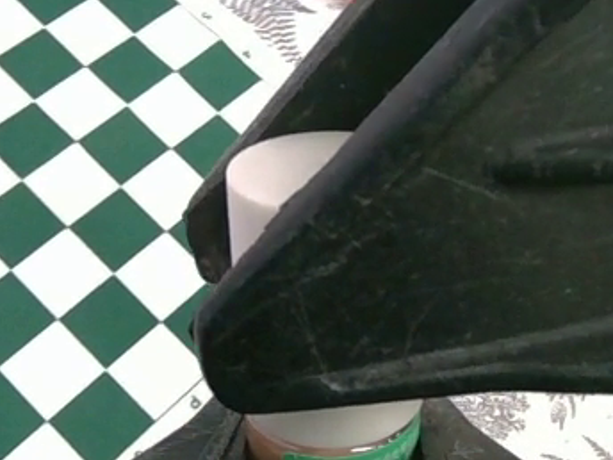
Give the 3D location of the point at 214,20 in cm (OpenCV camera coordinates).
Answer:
(-5.7, -13.0, 49.3)

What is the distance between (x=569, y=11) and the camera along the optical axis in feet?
0.204

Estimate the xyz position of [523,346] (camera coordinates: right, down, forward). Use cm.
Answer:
(2.2, 1.2, 7.7)

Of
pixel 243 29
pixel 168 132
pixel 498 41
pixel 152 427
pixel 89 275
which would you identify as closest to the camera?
pixel 498 41

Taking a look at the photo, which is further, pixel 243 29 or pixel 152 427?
pixel 243 29

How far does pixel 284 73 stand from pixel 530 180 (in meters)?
0.425

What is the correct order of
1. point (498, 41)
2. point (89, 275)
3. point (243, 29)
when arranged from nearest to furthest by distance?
point (498, 41) → point (89, 275) → point (243, 29)

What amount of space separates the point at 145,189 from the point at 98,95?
2.66 inches

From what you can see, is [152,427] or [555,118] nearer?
[555,118]

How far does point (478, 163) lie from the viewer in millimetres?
68

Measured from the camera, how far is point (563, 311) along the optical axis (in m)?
0.076

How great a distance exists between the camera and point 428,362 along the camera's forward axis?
0.076 m

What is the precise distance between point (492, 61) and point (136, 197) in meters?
0.385

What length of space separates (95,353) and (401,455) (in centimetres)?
31.5

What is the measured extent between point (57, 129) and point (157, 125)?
0.055m

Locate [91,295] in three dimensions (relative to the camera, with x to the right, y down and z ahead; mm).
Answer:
(-112, 35, 405)

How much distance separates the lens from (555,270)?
0.242 feet

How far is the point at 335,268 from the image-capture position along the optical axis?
0.071 m

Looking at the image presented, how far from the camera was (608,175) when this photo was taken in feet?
0.222

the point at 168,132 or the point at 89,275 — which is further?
the point at 168,132

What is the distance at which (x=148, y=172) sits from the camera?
0.441m

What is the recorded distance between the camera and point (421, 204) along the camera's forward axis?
6.9 centimetres

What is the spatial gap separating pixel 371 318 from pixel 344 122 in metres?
0.032
